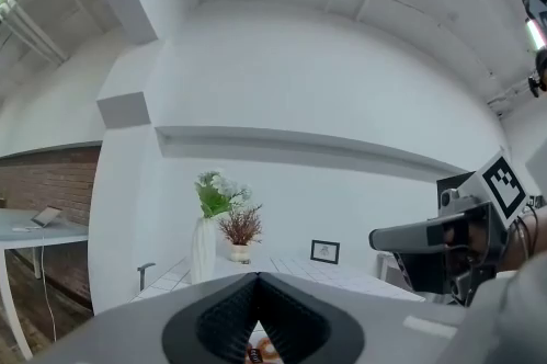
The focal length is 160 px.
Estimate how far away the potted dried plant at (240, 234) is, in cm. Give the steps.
Actual span ~ 17.8 cm
Opposite edges: (224, 234), (260, 234)
Span in pixels = 260 - 224 = 36 px
Distance = focal length * actual span / span in pixels = 160 * 17.8 / 36 = 79.1 cm
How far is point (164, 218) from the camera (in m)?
0.99
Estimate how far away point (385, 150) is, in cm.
100.5
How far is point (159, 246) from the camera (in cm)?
96.9
